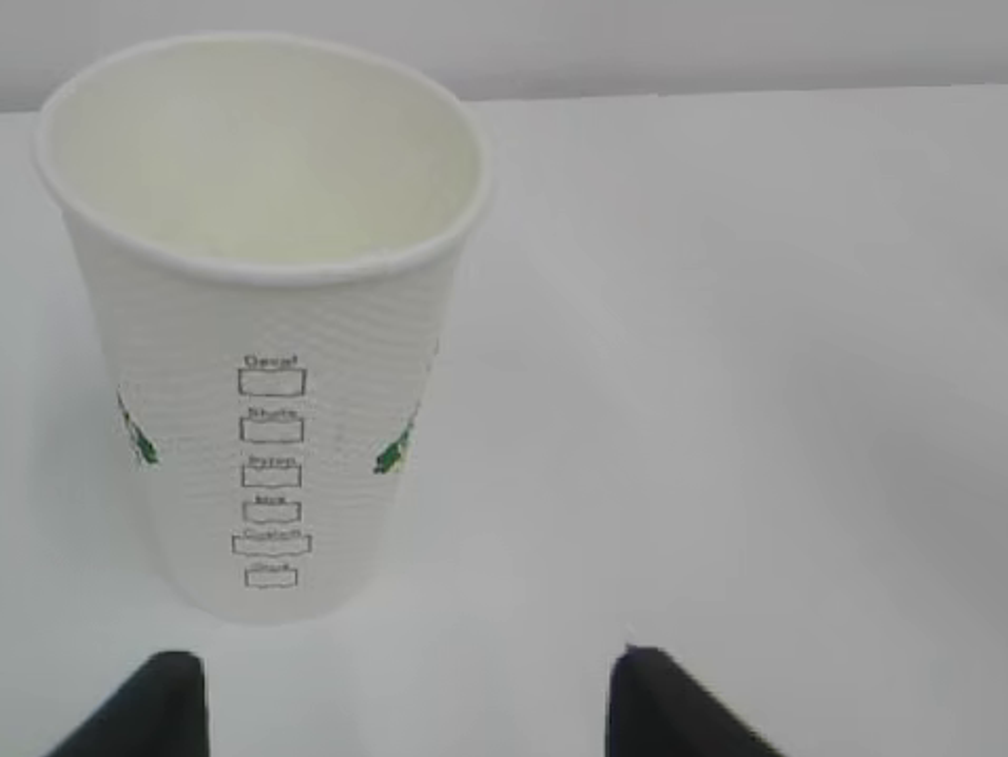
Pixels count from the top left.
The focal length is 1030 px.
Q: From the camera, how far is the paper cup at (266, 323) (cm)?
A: It's 17.4 centimeters away.
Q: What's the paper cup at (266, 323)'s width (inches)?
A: I'd put it at 2.8 inches.
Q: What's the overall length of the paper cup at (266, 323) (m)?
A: I'd say 0.116 meters.
